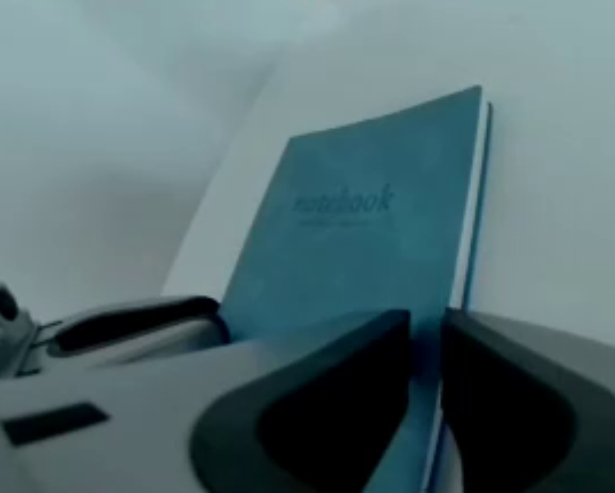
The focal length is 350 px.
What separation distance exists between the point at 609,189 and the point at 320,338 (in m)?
0.10

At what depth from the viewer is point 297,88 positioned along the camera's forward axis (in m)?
0.30

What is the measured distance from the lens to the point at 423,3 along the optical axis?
0.671 feet

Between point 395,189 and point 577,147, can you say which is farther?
point 395,189

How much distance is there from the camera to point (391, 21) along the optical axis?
0.23 meters

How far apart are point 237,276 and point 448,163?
13.5cm

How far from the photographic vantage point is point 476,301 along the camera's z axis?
0.375 feet

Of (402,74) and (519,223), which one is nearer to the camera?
(519,223)

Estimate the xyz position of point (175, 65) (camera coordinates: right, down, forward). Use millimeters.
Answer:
(-151, -180, 349)

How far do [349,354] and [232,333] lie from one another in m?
0.12

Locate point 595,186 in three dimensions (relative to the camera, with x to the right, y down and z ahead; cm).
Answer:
(9.3, -1.5, 8.8)

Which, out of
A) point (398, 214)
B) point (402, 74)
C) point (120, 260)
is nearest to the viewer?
point (398, 214)

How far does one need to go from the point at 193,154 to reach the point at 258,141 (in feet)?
0.32

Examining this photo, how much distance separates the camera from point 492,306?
109mm

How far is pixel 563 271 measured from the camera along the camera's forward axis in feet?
0.30

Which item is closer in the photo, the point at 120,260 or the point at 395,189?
the point at 395,189

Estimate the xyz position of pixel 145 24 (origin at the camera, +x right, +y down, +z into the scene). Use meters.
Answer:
(-0.184, -0.212, 0.322)

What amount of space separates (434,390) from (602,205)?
86 mm

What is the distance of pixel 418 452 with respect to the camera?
4.69 inches

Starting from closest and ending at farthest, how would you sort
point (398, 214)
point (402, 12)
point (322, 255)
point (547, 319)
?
point (547, 319)
point (398, 214)
point (322, 255)
point (402, 12)

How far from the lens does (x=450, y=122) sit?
0.426ft

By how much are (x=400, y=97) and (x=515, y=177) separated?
99 millimetres

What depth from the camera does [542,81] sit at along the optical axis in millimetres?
112
